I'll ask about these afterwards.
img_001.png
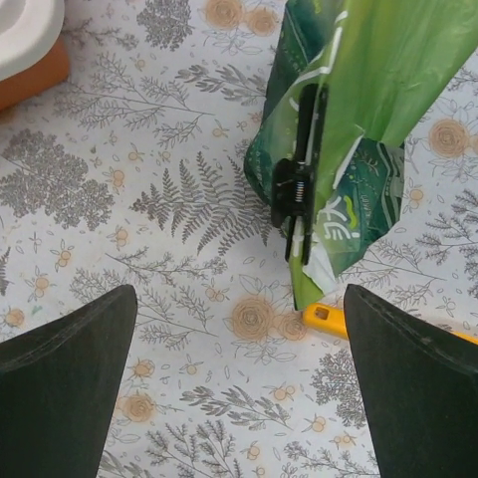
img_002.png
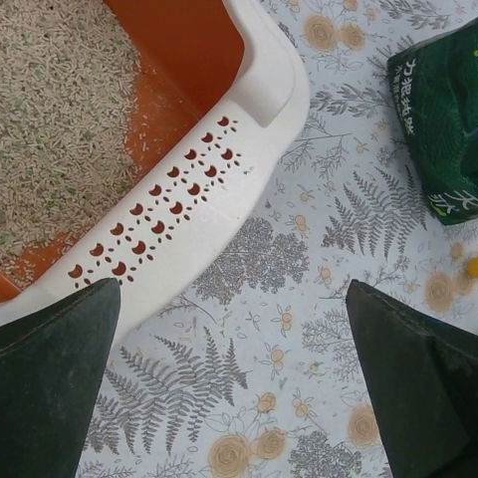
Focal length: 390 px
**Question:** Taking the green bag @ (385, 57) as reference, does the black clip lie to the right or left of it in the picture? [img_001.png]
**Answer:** left

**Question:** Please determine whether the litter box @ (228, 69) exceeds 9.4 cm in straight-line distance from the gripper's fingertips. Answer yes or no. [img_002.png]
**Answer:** yes

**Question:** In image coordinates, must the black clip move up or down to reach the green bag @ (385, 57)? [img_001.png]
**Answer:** up

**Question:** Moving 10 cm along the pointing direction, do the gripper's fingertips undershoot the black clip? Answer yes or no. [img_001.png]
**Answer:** no

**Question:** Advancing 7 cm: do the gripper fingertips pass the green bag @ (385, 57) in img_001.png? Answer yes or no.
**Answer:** no

